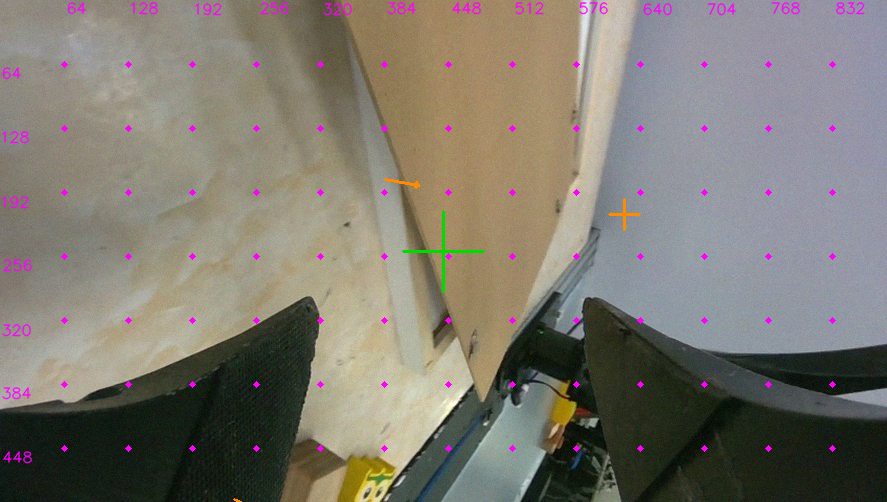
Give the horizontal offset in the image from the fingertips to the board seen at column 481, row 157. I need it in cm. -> right 1.8 cm
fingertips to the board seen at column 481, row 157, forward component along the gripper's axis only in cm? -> roughly 13.9 cm
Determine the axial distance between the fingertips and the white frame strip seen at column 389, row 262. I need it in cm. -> roughly 8.7 cm
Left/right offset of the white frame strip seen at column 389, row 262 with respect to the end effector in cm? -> left 3.7 cm
